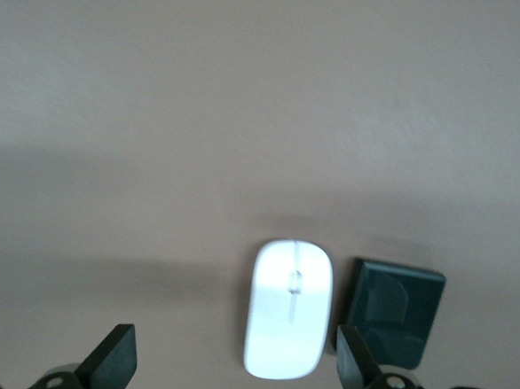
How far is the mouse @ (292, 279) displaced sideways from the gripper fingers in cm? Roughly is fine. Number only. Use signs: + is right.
3
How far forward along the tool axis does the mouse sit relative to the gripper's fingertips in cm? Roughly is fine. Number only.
7
